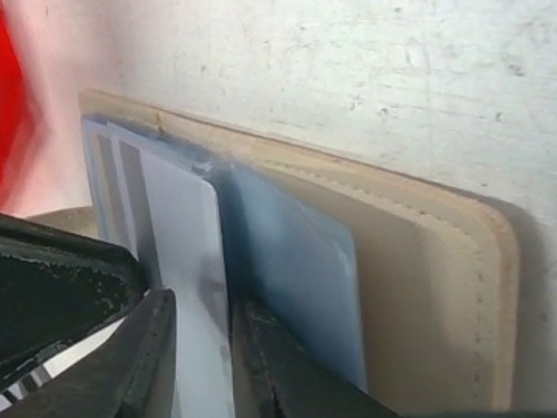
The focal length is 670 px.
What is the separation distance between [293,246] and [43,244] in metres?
0.08

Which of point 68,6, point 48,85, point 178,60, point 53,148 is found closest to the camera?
point 178,60

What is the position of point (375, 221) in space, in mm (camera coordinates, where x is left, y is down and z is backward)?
(-15, 2, -105)

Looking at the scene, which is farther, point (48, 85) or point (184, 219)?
point (48, 85)

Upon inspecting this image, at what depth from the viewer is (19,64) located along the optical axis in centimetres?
26.8

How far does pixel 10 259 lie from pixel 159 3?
72 mm

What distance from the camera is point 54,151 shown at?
26.3 centimetres

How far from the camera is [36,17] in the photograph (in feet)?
0.75

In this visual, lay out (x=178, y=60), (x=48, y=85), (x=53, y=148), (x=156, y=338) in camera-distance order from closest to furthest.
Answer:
1. (x=156, y=338)
2. (x=178, y=60)
3. (x=48, y=85)
4. (x=53, y=148)

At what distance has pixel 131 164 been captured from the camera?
0.572 ft

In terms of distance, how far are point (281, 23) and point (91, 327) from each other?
101 millimetres

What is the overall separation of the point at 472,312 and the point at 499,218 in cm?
1.5

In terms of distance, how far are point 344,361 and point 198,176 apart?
5.3cm

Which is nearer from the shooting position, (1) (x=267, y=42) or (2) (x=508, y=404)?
(2) (x=508, y=404)

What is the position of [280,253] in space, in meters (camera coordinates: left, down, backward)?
(0.000, 0.009, -0.128)

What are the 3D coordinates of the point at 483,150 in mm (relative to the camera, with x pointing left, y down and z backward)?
(-25, -7, -86)

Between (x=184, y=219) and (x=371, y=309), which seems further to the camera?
(x=184, y=219)

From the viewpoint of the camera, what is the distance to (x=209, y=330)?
0.16 m

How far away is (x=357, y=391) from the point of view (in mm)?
90

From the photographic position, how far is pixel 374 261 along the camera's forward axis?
0.11 metres

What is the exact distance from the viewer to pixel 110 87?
189mm

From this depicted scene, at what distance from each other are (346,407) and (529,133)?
39 millimetres

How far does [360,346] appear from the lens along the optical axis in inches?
4.34
